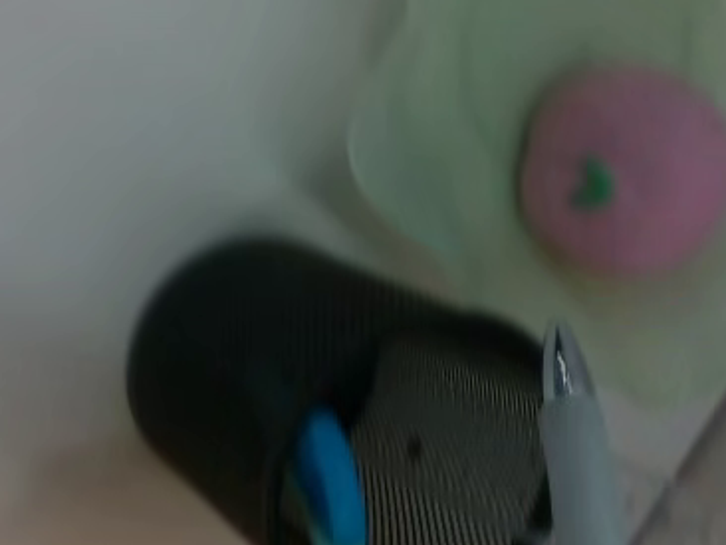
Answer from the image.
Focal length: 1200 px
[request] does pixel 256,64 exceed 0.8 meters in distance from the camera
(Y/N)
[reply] N.
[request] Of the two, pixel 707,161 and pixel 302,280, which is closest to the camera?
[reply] Pixel 302,280.
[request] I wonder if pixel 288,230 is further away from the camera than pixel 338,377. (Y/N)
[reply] Y.
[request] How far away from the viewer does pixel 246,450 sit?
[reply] 0.275 meters.
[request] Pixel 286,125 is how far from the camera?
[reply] 0.352 meters.
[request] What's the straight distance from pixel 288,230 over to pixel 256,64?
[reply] 0.049 meters.
